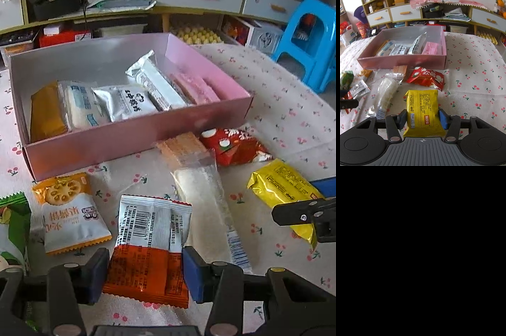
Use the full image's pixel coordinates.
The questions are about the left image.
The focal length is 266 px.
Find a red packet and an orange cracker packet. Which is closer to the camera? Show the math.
Red packet: pixel (232, 144), depth ≈ 25.3 cm
Orange cracker packet: pixel (71, 213), depth ≈ 19.6 cm
Compare the depths: 19.6 < 25.3
Closer: orange cracker packet
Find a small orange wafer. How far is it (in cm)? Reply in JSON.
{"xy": [180, 144], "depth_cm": 24.8}
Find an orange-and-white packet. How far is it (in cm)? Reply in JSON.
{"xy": [150, 245], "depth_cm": 15.3}
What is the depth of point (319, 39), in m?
1.080
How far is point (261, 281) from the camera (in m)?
0.089
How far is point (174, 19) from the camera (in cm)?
122.1
